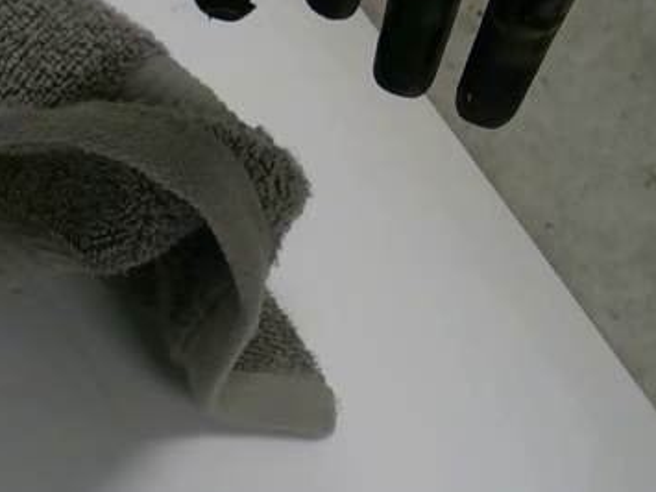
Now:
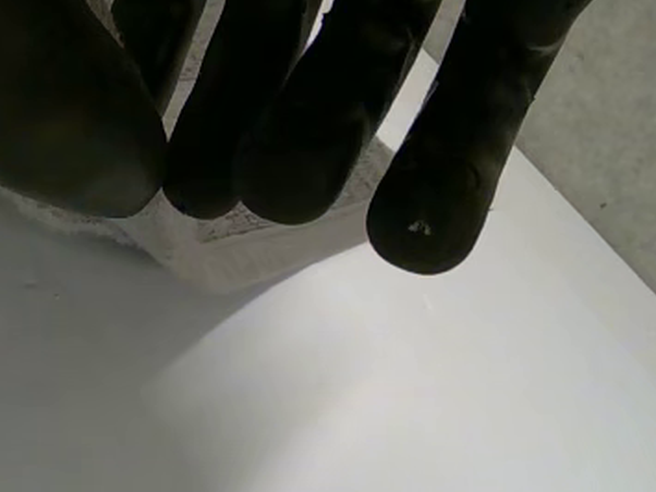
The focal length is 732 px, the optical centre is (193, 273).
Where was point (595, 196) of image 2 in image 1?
[542, 216]
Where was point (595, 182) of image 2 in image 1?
[544, 202]
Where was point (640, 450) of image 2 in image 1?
[560, 468]
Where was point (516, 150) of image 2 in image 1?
[473, 164]
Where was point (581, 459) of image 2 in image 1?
[508, 477]
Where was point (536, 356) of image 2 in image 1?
[477, 374]
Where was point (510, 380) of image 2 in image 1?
[452, 398]
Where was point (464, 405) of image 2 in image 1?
[409, 423]
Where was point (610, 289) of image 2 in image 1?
[547, 308]
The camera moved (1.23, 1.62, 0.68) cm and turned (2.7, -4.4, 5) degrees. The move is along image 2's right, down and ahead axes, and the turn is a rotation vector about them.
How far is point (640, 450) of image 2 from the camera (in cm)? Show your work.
Same point in image 1: (560, 468)
Lens distortion: small
Without the rotation = (560, 468) rotated by (-2.7, 4.4, -5) degrees = (657, 478)
Disparity in y = 478 − 450 = 28 px
Pixels from centre = 478 − 273 = 205 px
Depth = (focal length × move down − pixels from centre × move ahead) ÷ disparity = (732 × 1.62 − 205 × 0.68) ÷ 28 = (1185.84 − 139.4) ÷ 28 = 1046.44 ÷ 28 = 37.4 cm
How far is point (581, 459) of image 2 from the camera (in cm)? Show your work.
Same point in image 1: (508, 477)
Lens distortion: small
Without the rotation = (508, 477) rotated by (-2.7, 4.4, -5) degrees = (601, 491)
Disparity in y = 491 − 459 = 32 px
Pixels from centre = 491 − 273 = 218 px
Depth = (focal length × move down − pixels from centre × move ahead) ÷ disparity = (732 × 1.62 − 218 × 0.68) ÷ 32 = (1185.84 − 148.24) ÷ 32 = 1037.6 ÷ 32 = 32.4 cm
